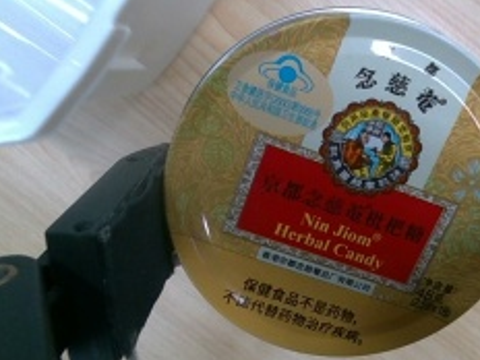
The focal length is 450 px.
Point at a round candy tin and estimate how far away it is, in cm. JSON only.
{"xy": [348, 172], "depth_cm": 7.2}
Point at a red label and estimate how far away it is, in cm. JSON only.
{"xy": [369, 232], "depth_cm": 7.4}
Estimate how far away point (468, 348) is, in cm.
27.6
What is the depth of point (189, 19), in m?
0.222
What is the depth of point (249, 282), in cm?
7.7
